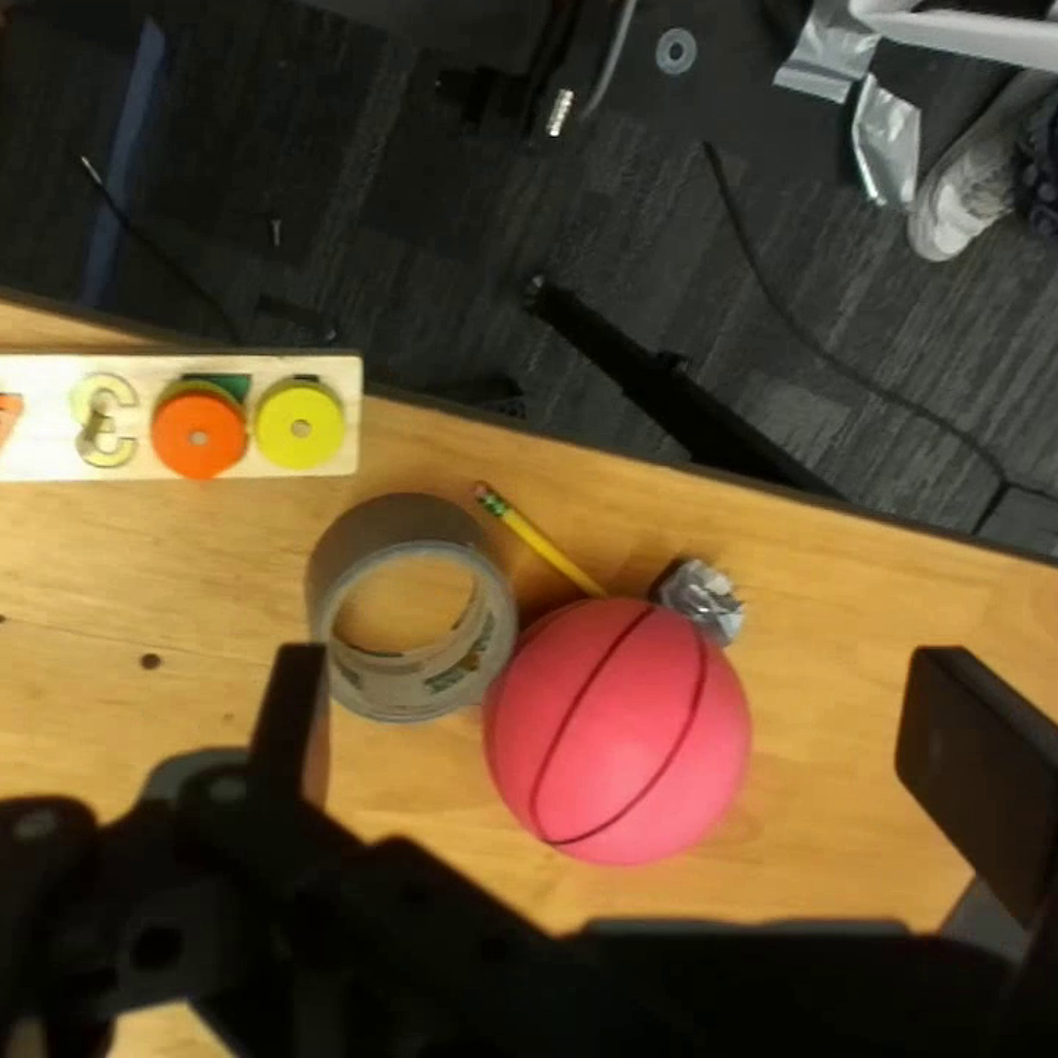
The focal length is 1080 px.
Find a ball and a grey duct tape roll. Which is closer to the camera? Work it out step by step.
Ball: pixel (617, 714), depth ≈ 44.5 cm
Grey duct tape roll: pixel (401, 688), depth ≈ 49.9 cm
Depths: 44.5 < 49.9
Answer: ball
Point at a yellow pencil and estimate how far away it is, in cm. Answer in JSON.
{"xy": [487, 494], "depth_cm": 49.1}
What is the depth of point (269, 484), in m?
0.48
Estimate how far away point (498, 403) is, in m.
1.42
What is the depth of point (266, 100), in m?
1.27
